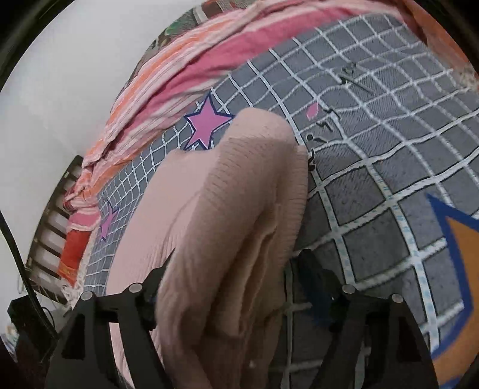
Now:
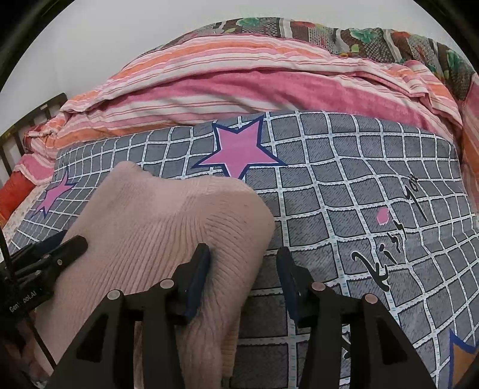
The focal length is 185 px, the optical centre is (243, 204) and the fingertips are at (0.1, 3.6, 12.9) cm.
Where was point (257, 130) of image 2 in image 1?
[210, 104]
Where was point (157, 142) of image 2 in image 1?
[157, 148]
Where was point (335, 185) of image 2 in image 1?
[271, 110]
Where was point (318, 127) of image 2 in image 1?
[247, 75]
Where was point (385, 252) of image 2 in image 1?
[315, 139]
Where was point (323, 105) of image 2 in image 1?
[246, 56]
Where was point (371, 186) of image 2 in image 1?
[299, 93]
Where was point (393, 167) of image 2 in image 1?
[325, 66]
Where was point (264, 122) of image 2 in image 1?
[212, 95]
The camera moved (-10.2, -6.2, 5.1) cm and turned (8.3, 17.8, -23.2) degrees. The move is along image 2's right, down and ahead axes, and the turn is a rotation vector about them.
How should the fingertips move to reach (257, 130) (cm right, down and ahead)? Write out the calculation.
In image 1: (210, 104)
Lens distortion: large, but it has little effect on this depth
With the camera's turn undone = (210, 104) rotated by (-8.3, -17.8, 23.2) degrees = (191, 114)
Shift in x = 191 - 257 = -66 px
Pixels from centre = 191 - 243 = -52 px
Depth = (focal length · move right - pixels from centre · move ahead) / shift = (185 · (-10.2) - (-52) · 5.1) / (-66) = (-1887 - (-265.2)) / (-66) = -1621.8 / (-66) = 24.6 cm
Right of the camera ≈ 2.0 cm
Down from the camera ≈ -10.4 cm
From the fingertips = (right, down, depth) - fingertips = (2.0, -10.4, 24.6) - (0.1, 3.6, 12.9) = (1.9, -14.0, 11.7) cm
Would closing now pinch that exact spot? no
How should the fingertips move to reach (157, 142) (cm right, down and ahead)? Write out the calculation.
In image 1: (157, 148)
Lens distortion: large, but it has little effect on this depth
With the camera's turn undone = (157, 148) rotated by (-8.3, -17.8, 23.2) degrees = (112, 122)
Shift in x = 112 - 157 = -45 px
Pixels from centre = 112 - 243 = -131 px
Depth = (focal length · move right - pixels from centre · move ahead) / shift = (185 · (-10.2) - (-131) · 5.1) / (-45) = (-1887 - (-668.1)) / (-45) = -1218.9 / (-45) = 27.1 cm
Right of the camera ≈ -14.2 cm
Down from the camera ≈ -10.2 cm
From the fingertips = (right, down, depth) - fingertips = (-14.2, -10.2, 27.1) - (0.1, 3.6, 12.9) = (-14.3, -13.8, 14.2) cm
Would closing now pinch that exact spot? no
